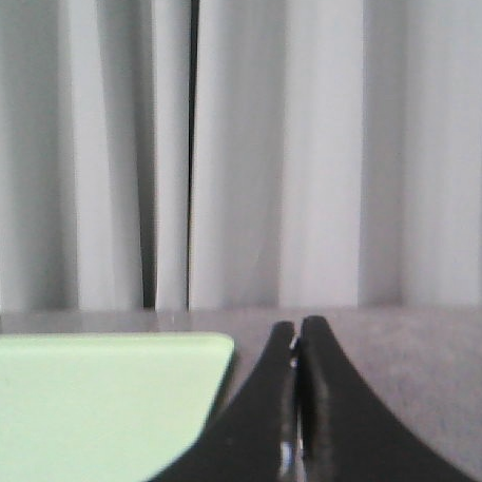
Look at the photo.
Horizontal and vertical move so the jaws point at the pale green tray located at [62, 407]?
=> It needs 7.6 inches to the left and 8.6 inches down.
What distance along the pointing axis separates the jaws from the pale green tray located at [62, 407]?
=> 9.4 inches forward.
